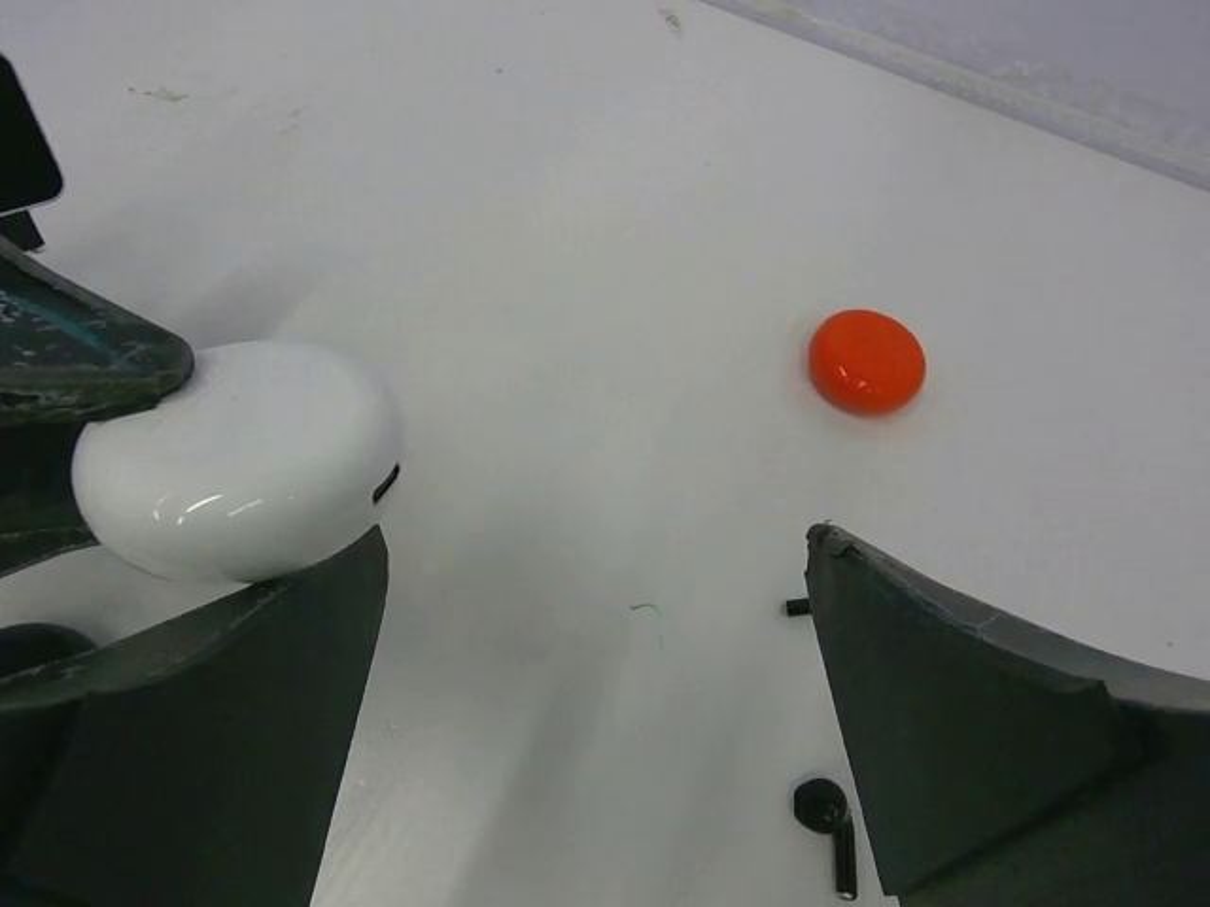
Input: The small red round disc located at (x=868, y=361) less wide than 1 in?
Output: No
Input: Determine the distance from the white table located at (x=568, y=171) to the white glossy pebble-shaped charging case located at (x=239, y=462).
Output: 12.1 in
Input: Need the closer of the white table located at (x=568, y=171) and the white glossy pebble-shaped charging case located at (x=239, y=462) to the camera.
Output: The white glossy pebble-shaped charging case
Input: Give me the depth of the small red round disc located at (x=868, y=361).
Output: 11.9 in
